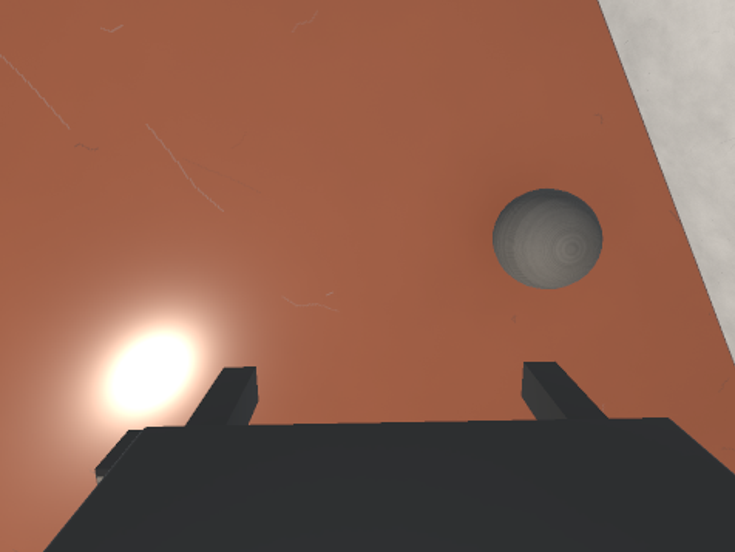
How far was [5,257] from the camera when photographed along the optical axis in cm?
18.5

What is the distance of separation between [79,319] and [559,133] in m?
0.24

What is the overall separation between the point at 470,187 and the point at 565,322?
0.280 ft

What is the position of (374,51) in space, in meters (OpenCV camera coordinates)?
(0.003, -0.099, 0.167)

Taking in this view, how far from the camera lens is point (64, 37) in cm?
16.0

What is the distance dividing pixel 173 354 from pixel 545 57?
22.3cm

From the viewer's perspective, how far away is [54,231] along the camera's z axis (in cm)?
18.3

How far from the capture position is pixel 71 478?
0.22 metres

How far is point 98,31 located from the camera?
0.526 ft

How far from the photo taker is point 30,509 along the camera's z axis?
222 millimetres

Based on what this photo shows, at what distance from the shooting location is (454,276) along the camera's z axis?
0.20m

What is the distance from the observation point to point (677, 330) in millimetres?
210

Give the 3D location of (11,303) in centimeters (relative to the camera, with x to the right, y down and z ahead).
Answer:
(-16.7, 1.1, 19.1)

